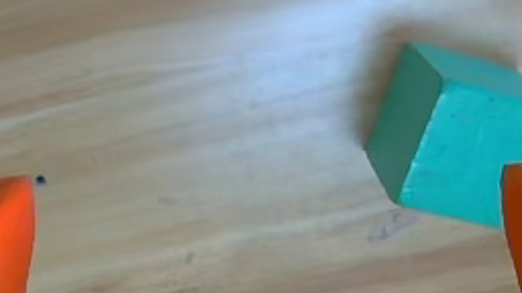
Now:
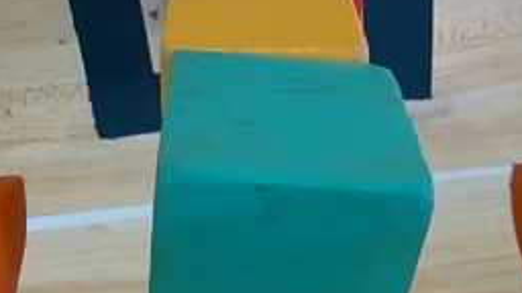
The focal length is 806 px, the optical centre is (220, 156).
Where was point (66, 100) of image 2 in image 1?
out of view
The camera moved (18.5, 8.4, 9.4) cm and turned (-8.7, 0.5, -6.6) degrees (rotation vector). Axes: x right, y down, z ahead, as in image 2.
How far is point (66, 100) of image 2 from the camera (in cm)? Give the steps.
In image 1: out of view, so can't triangulate
Depth by eye: about 24.1 cm
